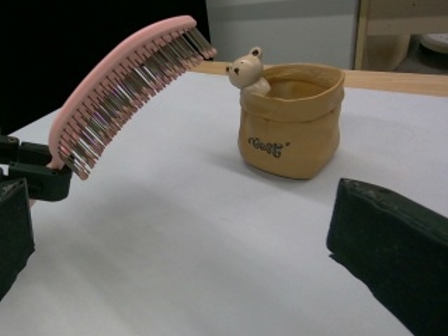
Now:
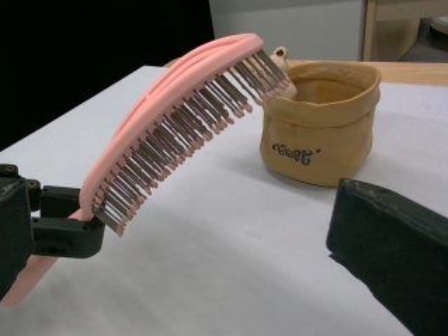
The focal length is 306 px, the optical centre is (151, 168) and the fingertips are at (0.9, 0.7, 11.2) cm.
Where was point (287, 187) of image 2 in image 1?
[260, 179]
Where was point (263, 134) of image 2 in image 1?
[240, 129]
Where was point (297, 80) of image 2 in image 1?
[272, 80]
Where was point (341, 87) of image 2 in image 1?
[313, 88]
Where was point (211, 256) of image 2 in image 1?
[185, 236]
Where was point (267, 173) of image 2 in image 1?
[244, 166]
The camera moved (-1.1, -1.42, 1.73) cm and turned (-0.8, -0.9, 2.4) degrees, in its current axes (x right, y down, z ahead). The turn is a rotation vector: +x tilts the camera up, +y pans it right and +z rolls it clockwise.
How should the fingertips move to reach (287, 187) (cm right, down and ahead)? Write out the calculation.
Match in image 1: (260, 179)
Lens distortion: small
Corrected for the turn = (260, 179) rotated by (0.8, 0.9, -2.4) degrees = (266, 170)
Parallax in x = 266 − 287 = -21 px
Pixels from centre = 266 − 151 = 115 px
Depth = (focal length × move right − pixels from centre × move ahead) ÷ parallax = (306 × (-1.1) − 115 × 1.73) ÷ (-21) = (-336.6 − 198.95) ÷ (-21) = -535.55 ÷ (-21) = 25.5 cm
Right of the camera = (x − centre x) × depth ÷ focal length = (287 − 151) × 25.5 ÷ 306 = 11.3 cm
Down from the camera = (y − centre y) × depth ÷ focal length = (187 − 168) × 25.5 ÷ 306 = 1.6 cm
Offset = (right, down, depth) − fingertips = (11.3, 1.6, 25.5) − (0.9, 0.7, 11.2) = (10.4, 0.9, 14.3) cm
Would the fingertips close on that exact spot? no
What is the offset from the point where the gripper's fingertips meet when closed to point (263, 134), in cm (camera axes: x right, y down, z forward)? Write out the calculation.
Match in image 1: (240, 129)
Lens distortion: small
Corrected for the turn = (240, 129) rotated by (0.8, 0.9, -2.4) degrees = (244, 121)
Parallax in x = 244 − 263 = -19 px
Pixels from centre = 244 − 151 = 93 px
Depth = (focal length × move right − pixels from centre × move ahead) ÷ parallax = (306 × (-1.1) − 93 × 1.73) ÷ (-19) = (-336.6 − 160.89) ÷ (-19) = -497.49 ÷ (-19) = 26.2 cm
Right of the camera = (x − centre x) × depth ÷ focal length = (263 − 151) × 26.2 ÷ 306 = 9.6 cm
Down from the camera = (y − centre y) × depth ÷ focal length = (134 − 168) × 26.2 ÷ 306 = -2.9 cm
Offset = (right, down, depth) − fingertips = (9.6, -2.9, 26.2) − (0.9, 0.7, 11.2) = (8.7, -3.6, 15.0) cm
Would the fingertips close on that exact spot? no
